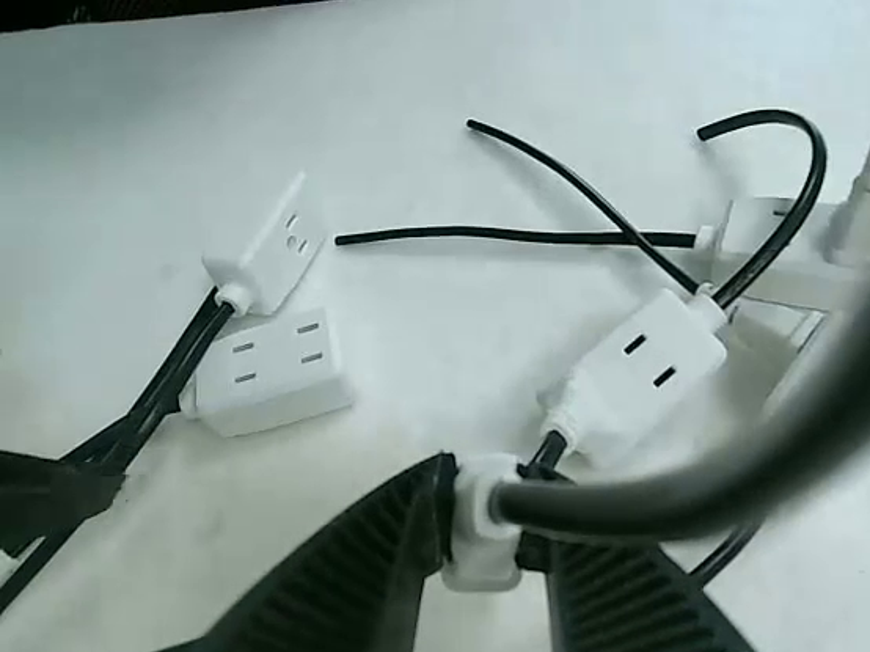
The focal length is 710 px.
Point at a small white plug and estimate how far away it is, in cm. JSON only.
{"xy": [479, 528], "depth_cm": 12.1}
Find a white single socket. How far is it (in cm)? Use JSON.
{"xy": [644, 366], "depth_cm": 19.2}
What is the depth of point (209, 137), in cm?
31.3
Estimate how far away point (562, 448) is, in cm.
18.0
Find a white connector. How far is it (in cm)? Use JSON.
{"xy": [861, 209], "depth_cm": 19.1}
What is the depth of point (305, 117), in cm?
30.8
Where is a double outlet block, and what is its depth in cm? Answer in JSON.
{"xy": [270, 371], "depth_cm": 22.5}
